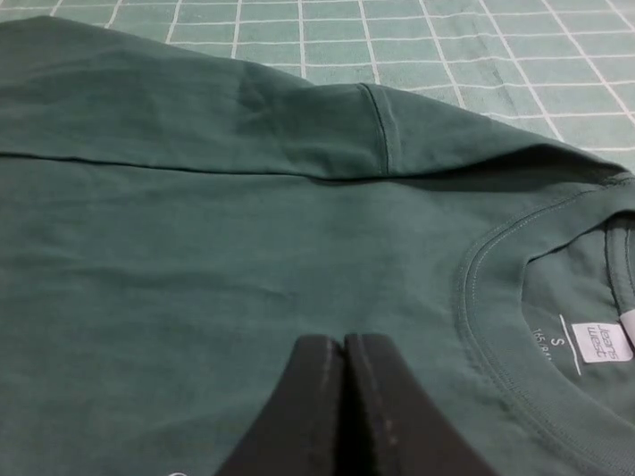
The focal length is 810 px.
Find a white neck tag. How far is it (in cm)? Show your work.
Position in the image: (602, 340)
Opposite edges: (577, 343), (627, 341)
Size in the image = √((627 - 577)² + (343 - 341)²) = 50 px
True size ≈ 2.0 cm
Depth = focal length × true size / size in the image = 810 × 2.0 / 50 = 32.4 cm
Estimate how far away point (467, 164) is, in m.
0.410
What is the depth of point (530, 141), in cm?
40.7
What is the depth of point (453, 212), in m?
0.397
